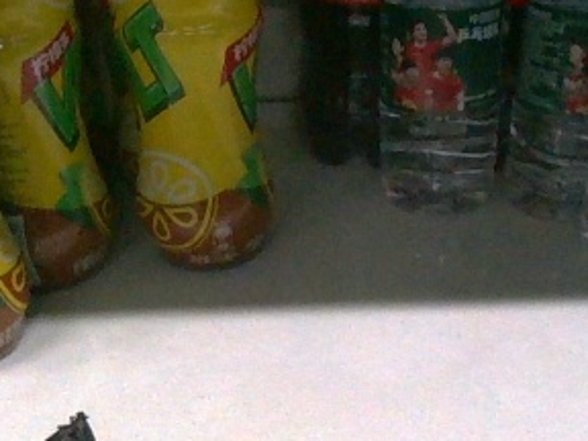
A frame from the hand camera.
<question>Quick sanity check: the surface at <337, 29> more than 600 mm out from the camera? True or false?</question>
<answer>False.</answer>
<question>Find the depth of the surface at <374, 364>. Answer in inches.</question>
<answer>13.5 in.</answer>
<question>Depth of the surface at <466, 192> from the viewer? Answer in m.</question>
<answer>0.455 m.</answer>
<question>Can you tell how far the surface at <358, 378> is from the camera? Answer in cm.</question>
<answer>33.4 cm.</answer>
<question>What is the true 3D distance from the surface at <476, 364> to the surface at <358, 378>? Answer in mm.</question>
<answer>51 mm.</answer>
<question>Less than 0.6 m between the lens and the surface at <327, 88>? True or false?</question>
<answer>True.</answer>
